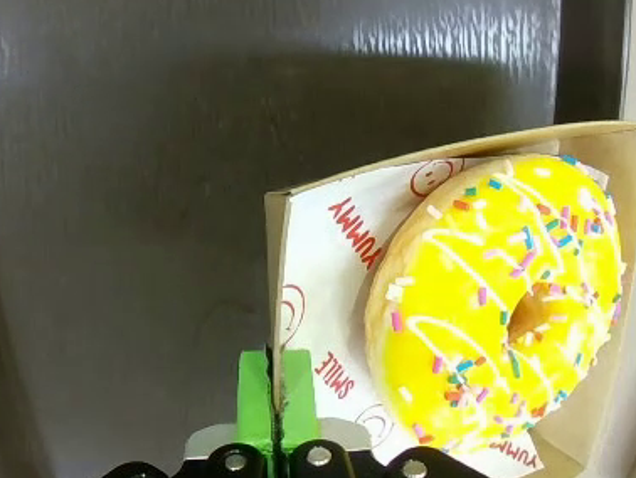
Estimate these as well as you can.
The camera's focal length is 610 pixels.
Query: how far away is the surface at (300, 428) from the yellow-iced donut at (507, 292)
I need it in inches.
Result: Just about 3in.
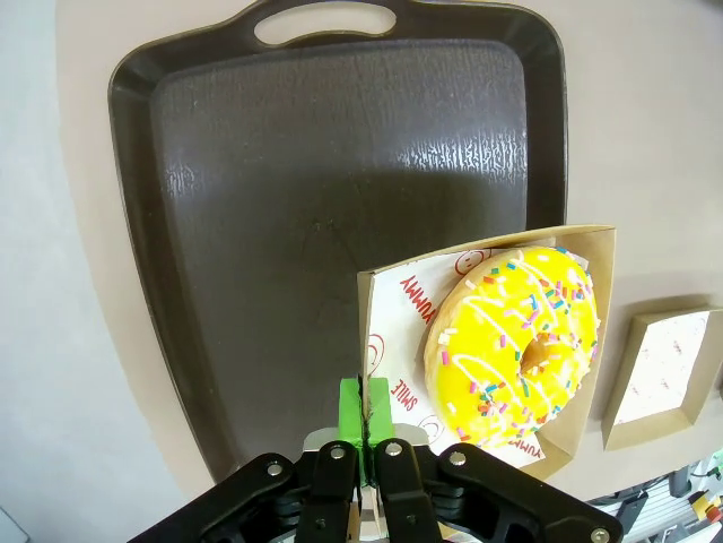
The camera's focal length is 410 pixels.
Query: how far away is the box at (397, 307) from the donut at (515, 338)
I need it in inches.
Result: Just about 2in.
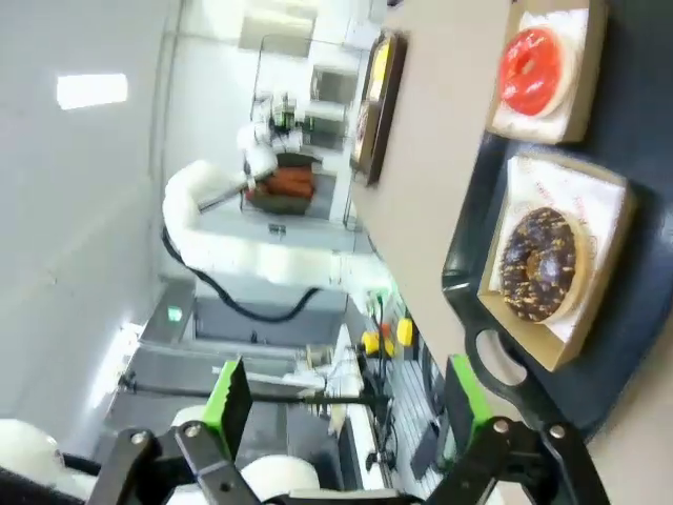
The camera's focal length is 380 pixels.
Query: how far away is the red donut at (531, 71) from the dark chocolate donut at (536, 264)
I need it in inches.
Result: Just about 7in.
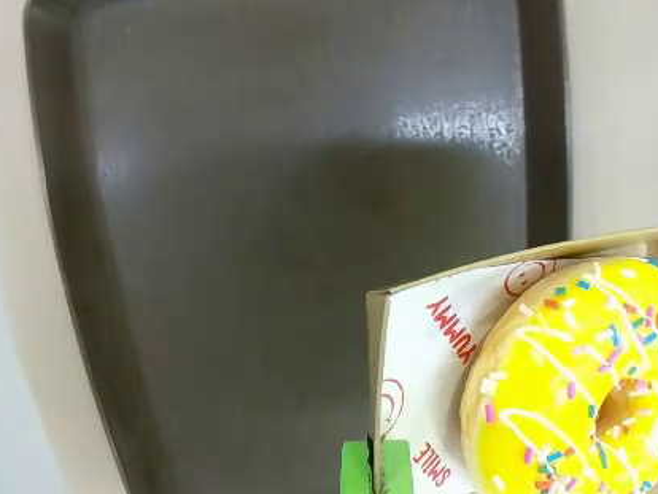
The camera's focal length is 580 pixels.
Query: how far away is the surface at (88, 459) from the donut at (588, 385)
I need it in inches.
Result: Just about 14in.
